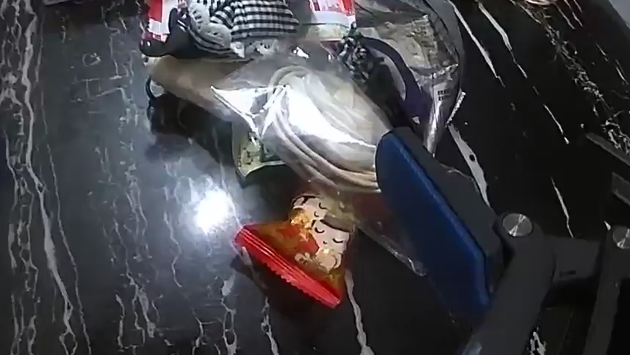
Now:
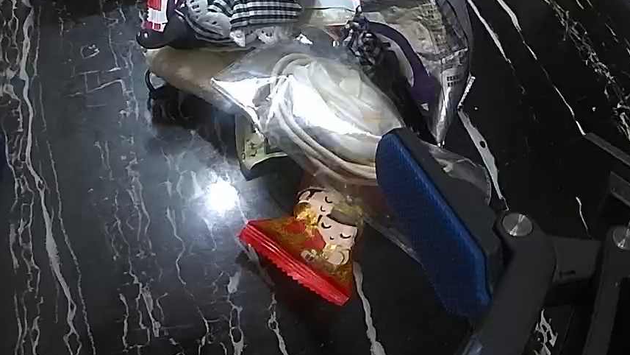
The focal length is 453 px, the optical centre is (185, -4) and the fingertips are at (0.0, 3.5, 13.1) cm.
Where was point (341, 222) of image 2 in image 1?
[334, 227]
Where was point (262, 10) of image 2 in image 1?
[261, 23]
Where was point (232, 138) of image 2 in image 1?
[229, 147]
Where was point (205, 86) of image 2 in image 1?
[205, 95]
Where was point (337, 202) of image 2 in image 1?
[330, 208]
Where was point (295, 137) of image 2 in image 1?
[291, 145]
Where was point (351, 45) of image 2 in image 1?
[345, 59]
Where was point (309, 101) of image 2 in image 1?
[305, 110]
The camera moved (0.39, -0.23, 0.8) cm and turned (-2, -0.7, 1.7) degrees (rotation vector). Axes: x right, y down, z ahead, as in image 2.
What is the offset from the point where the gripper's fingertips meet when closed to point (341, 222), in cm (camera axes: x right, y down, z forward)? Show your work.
Same point in image 1: (334, 227)
Lens distortion: large, but it mostly cancels out here
Without the rotation = (334, 227) rotated by (2, 0.7, -1.7) degrees = (344, 204)
Parallax in y = 204 - 222 = -18 px
Pixels from centre = 204 - (-4) = 208 px
Depth = (focal length · move down - pixels from centre · move ahead) / parallax = (453 · (-0.23) - 208 · 0.8) / (-18) = (-104.19 - 166.4) / (-18) = -270.59 / (-18) = 15.0 cm
Right of the camera ≈ 6.0 cm
Down from the camera ≈ 8.6 cm
From the fingertips = (right, down, depth) - fingertips = (6.0, 8.6, 15.0) - (0.0, 3.5, 13.1) = (6.0, 5.1, 1.9) cm
Between the fingers? no
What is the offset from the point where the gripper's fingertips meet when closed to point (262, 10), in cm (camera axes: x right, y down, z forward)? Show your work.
Same point in image 1: (261, 23)
Lens distortion: small
Without the rotation = (261, 23) rotated by (2, 0.7, -1.7) degrees = (267, 5)
Parallax in x = 267 - 262 = 5 px, too small to triangulate
Depth ≈ 20.7 cm
Right of the camera = (x - centre x) · depth / focal length = (262 - 185) · 20.7 / 453 = 3.5 cm
Down from the camera = (y - centre y) · depth / focal length = (10 - (-4)) · 20.7 / 453 = 0.6 cm
From the fingertips = (right, down, depth) - fingertips = (3.5, 0.6, 20.7) - (0.0, 3.5, 13.1) = (3.5, -2.9, 7.6) cm
Between the fingers? no
